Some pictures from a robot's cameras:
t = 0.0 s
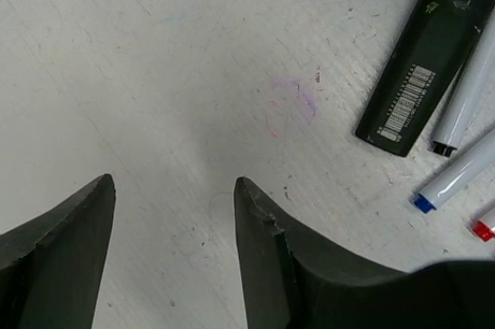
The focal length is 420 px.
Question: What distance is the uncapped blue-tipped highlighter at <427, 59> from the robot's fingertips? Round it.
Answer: 12 cm

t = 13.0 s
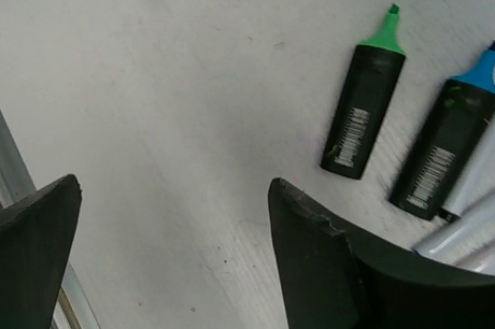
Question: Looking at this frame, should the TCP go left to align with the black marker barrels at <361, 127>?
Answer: no

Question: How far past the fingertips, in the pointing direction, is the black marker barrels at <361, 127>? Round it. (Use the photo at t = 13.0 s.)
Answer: 7 cm

